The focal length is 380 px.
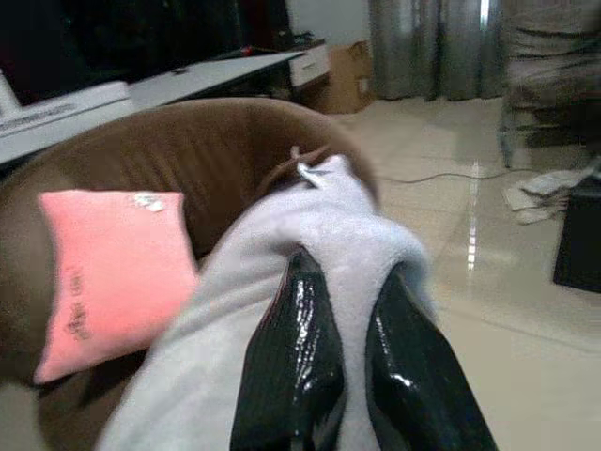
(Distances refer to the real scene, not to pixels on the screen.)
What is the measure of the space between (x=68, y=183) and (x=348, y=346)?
0.91 m

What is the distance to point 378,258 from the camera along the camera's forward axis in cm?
7.6

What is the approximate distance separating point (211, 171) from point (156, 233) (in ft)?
0.80

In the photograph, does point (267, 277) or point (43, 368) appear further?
point (43, 368)

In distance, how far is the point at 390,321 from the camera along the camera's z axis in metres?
0.07

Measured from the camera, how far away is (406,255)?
80 mm

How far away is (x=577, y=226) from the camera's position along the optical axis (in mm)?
971

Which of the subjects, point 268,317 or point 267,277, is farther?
point 267,277

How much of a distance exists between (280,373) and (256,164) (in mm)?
882

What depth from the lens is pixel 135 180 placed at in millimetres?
863

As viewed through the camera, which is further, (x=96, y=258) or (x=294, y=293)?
(x=96, y=258)

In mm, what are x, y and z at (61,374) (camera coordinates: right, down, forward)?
(-360, 222, 567)

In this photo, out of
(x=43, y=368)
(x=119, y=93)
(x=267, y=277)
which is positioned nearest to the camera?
(x=267, y=277)

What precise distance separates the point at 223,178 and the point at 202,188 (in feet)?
0.18

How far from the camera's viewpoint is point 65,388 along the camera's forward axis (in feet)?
2.13

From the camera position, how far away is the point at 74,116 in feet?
3.99

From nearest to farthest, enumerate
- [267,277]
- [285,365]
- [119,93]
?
[285,365]
[267,277]
[119,93]

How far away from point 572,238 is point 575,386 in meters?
0.37

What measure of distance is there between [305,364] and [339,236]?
0.03 m

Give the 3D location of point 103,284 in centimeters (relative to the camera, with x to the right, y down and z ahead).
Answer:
(-33.1, 9.8, 63.1)

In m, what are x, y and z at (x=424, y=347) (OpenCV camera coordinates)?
(0.020, 0.020, 0.063)

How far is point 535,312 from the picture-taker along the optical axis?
39.86 inches

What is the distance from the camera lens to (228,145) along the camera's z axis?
3.023ft
